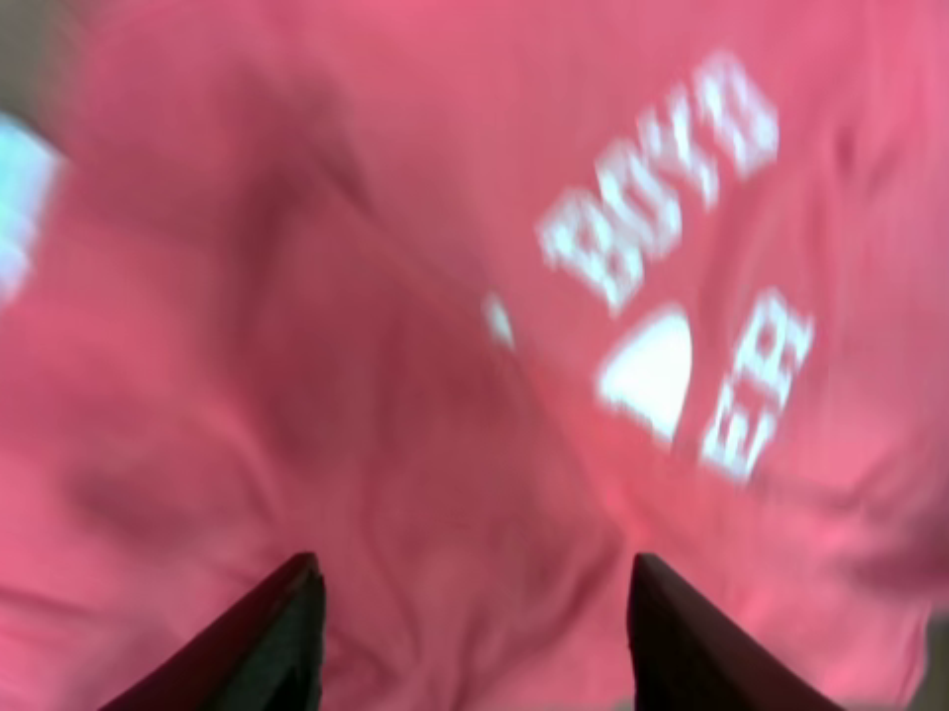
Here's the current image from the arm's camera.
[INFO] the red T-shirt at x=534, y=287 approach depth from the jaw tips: 11 centimetres
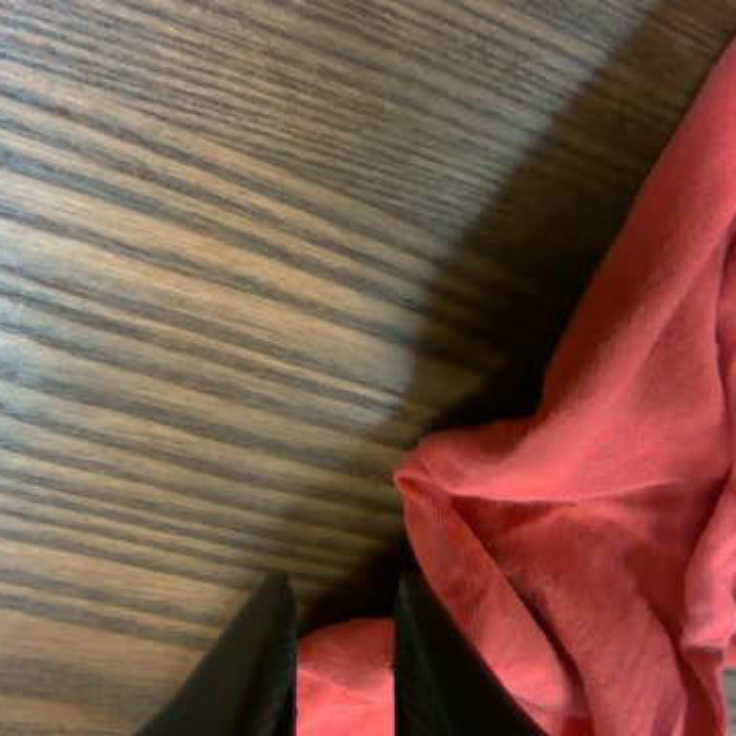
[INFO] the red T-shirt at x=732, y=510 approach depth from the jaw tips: 5 centimetres
